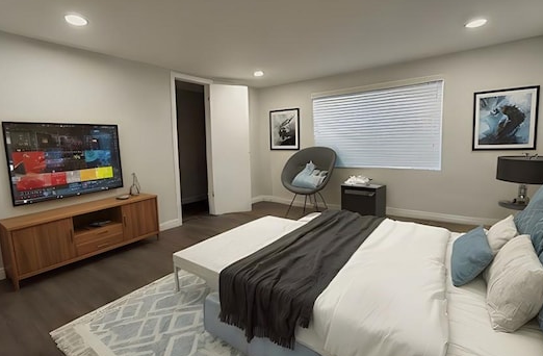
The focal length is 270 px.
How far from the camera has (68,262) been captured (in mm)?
2581

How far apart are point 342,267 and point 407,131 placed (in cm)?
322

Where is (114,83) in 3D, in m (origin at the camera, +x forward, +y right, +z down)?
(3.25, -2.01, -1.21)

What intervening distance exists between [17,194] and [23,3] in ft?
5.66

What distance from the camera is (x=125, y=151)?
3395mm

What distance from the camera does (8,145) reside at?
7.85 ft

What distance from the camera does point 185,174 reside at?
5.54m

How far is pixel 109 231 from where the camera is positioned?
2942 mm

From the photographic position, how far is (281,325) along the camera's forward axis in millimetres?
1369

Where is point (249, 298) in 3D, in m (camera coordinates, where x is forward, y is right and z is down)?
(1.51, -0.13, 0.67)

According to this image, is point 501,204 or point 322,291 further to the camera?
point 501,204

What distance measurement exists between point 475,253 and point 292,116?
157 inches

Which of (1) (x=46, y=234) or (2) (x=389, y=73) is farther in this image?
(2) (x=389, y=73)

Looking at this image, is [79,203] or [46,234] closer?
[46,234]

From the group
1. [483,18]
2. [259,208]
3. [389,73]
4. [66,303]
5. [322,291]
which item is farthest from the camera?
[259,208]

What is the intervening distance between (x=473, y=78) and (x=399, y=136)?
1.12 m

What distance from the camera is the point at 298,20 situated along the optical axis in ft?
8.09

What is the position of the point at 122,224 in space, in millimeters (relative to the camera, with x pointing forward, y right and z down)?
(3042, -1769, 544)

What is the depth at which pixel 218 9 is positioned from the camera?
7.18ft

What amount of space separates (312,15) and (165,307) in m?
2.78

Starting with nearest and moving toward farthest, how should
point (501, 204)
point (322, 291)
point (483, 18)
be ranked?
point (322, 291)
point (483, 18)
point (501, 204)

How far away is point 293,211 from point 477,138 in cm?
285

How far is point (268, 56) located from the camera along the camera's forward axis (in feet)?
11.4
